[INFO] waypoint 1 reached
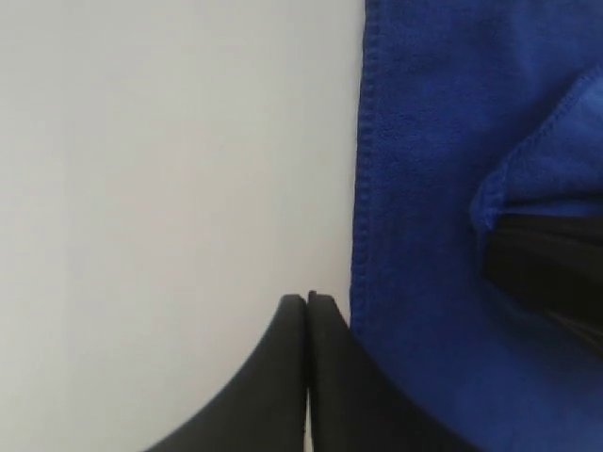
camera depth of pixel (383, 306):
183 mm
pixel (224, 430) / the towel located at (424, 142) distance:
143 mm
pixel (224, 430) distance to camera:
63 mm
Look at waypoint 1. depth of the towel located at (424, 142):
182 mm
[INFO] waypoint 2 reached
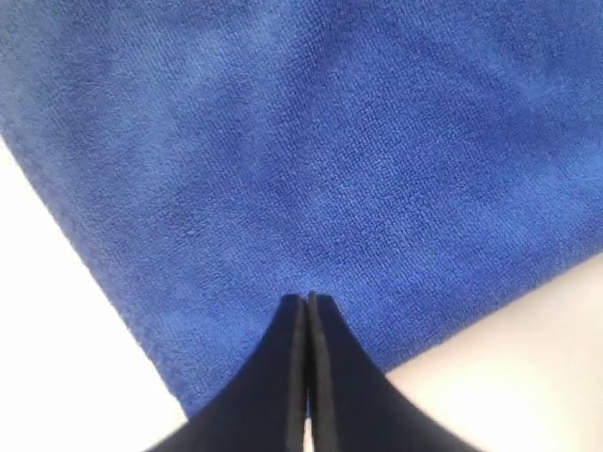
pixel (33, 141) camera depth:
141 mm
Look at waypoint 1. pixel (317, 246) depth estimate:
178 mm
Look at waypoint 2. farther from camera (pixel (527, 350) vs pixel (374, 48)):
pixel (527, 350)
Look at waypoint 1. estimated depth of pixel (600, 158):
177 mm
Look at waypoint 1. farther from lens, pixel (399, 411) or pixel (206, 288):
pixel (206, 288)
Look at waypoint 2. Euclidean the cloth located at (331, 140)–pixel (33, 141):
90 mm
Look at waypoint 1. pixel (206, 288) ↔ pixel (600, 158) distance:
155 mm
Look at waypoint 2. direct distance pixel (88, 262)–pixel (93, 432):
64 mm
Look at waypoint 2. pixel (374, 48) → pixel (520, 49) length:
46 mm
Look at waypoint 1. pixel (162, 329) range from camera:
161 mm
